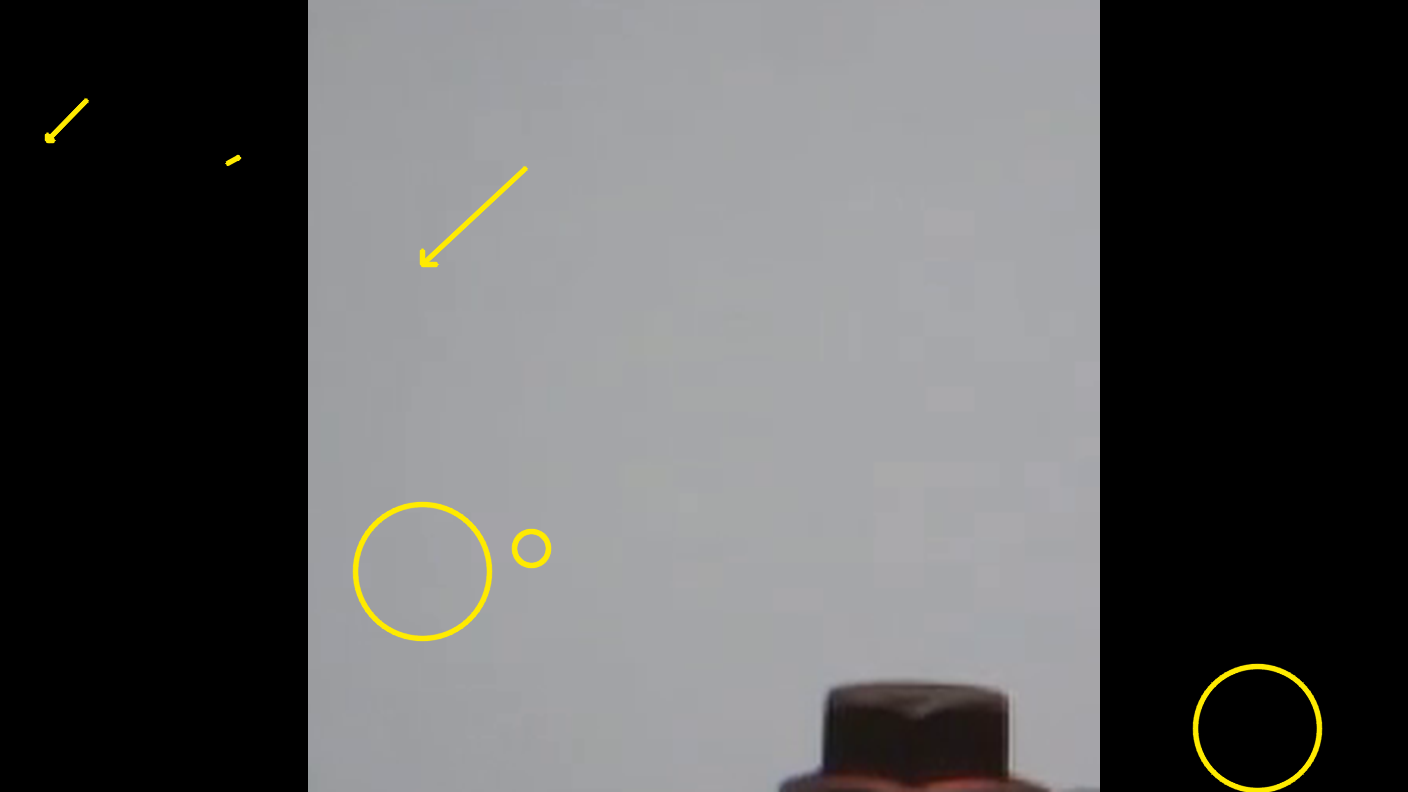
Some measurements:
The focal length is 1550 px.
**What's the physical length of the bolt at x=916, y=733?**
0.013 meters.

